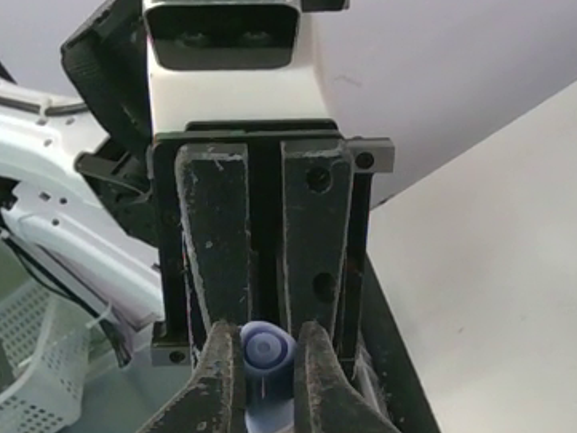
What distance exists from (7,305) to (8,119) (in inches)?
20.96

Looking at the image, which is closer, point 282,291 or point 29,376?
point 282,291

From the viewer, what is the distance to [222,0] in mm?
196

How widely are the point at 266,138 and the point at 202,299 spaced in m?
0.055

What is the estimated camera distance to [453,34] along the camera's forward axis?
75.8 centimetres

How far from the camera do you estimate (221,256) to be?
0.211m

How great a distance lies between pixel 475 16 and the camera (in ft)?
2.469

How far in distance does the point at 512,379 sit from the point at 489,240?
0.493ft

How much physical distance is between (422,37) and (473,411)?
0.418 metres

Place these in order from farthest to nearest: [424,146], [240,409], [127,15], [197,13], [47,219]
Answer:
[424,146] → [47,219] → [127,15] → [197,13] → [240,409]

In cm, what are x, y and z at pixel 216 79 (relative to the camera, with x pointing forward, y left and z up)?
(23.3, 2.4, 4.5)

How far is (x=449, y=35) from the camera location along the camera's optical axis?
0.759 m

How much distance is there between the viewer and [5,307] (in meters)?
0.887

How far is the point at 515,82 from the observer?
31.33 inches

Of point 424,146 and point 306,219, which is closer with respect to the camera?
point 306,219

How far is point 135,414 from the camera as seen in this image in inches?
30.02

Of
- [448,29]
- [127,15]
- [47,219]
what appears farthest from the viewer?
[448,29]

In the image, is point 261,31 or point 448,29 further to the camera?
point 448,29

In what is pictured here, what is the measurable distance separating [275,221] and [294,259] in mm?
14

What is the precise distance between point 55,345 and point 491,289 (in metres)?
0.510

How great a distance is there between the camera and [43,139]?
0.399 meters

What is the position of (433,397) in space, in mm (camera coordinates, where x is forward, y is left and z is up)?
(538, -115, -143)

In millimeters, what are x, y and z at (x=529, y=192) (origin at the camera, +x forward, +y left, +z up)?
(628, -218, 21)
